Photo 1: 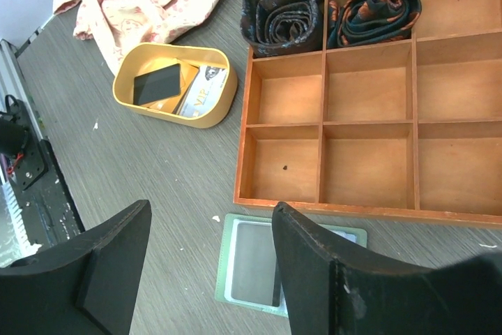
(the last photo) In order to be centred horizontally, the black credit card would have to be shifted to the right.
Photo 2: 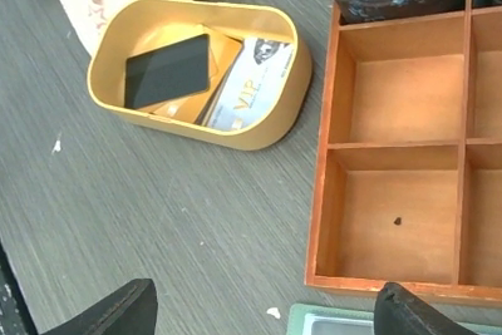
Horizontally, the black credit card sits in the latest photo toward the left.
